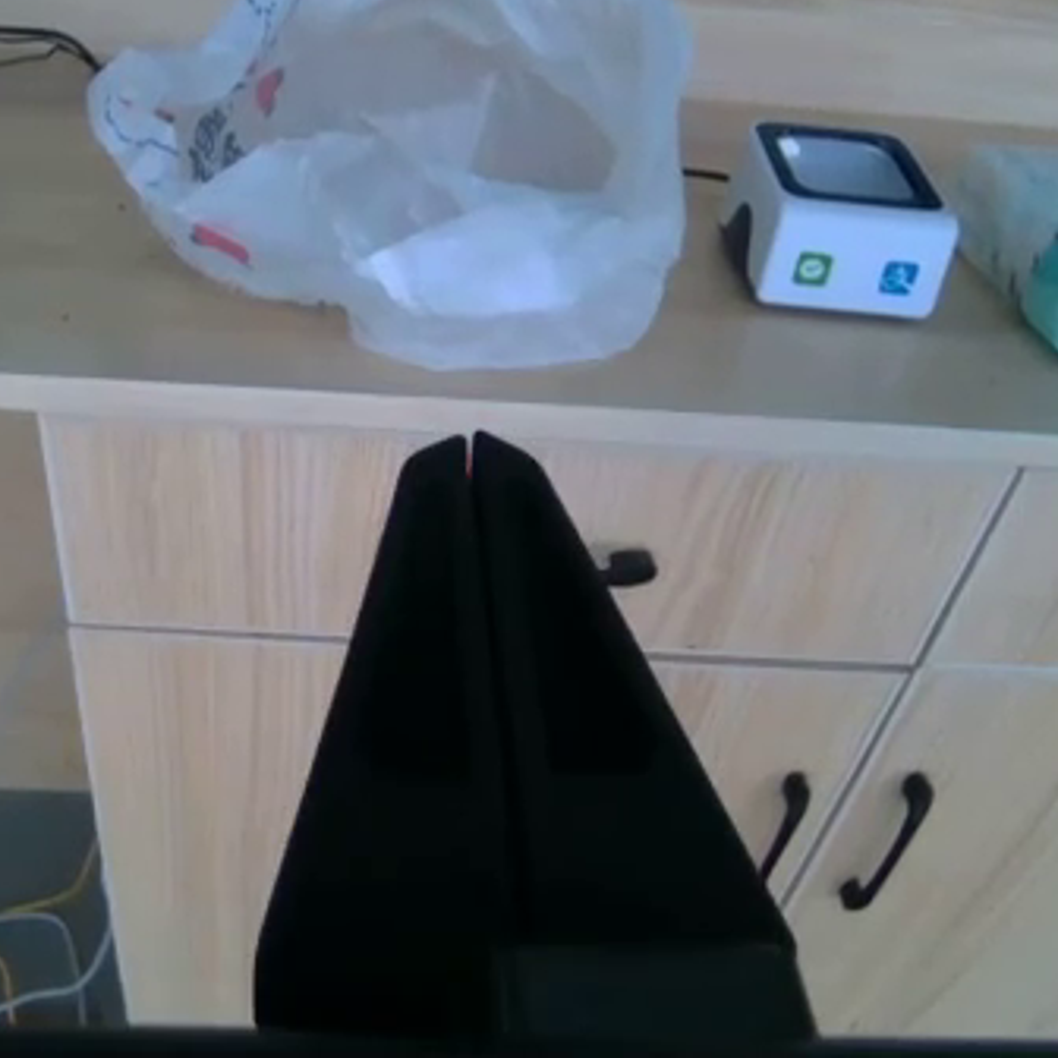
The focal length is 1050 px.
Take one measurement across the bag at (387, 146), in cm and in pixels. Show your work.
Real size ≈ 25.1 cm
Edges: (105, 146), (678, 146)
Size in pixels = 678 - 105 = 573 px
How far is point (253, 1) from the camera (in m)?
0.496
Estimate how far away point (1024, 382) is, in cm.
50.7
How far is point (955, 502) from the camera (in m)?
0.490
